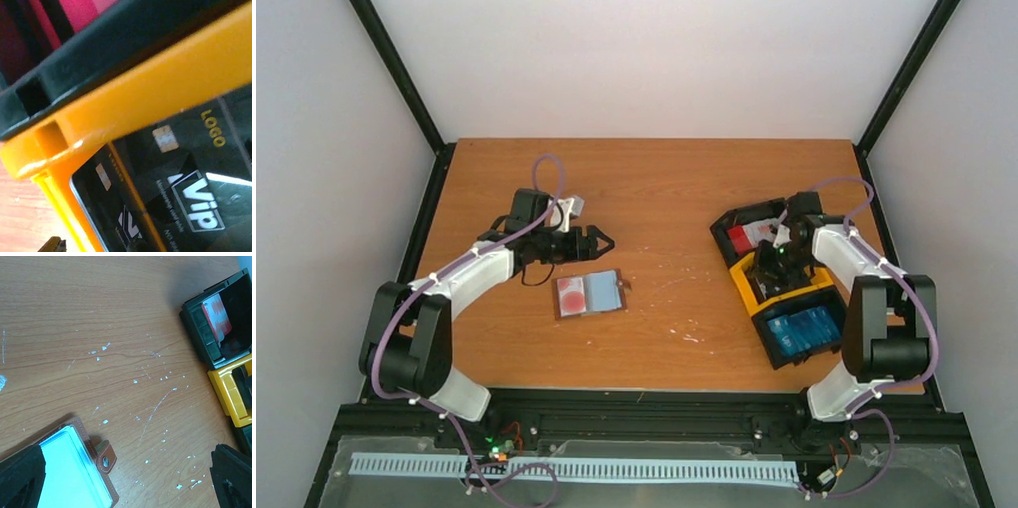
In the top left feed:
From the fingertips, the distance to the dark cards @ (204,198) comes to 2.0 inches.
